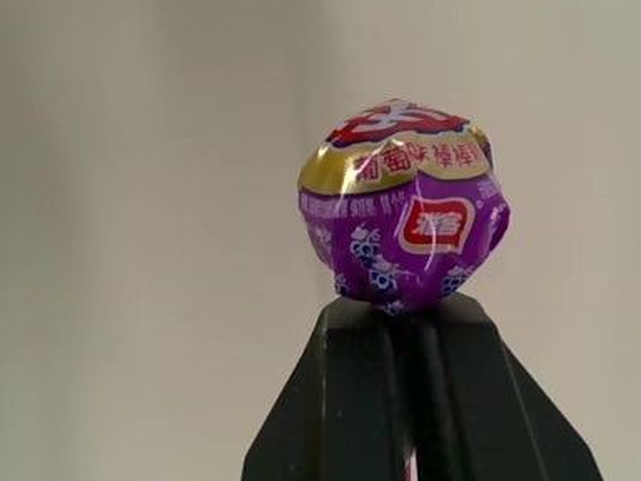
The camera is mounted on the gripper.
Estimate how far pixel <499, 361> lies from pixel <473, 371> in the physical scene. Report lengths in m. 0.004 meters.
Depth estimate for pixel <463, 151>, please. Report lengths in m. 0.083 meters.
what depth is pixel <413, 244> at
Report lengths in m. 0.078 meters.
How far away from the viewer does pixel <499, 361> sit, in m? 0.074 meters.
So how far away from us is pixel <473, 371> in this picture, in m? 0.072 meters.
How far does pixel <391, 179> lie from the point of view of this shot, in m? 0.078 meters.
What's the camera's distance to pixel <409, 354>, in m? 0.079 meters.
